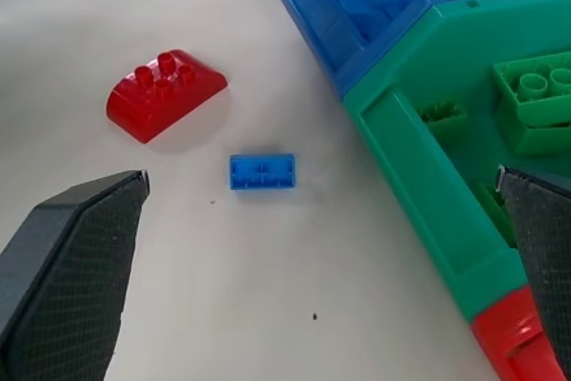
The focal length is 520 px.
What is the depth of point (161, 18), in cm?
33.6
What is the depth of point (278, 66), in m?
0.31
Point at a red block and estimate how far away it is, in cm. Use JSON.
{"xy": [165, 89], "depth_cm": 26.4}
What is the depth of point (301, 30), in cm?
29.4
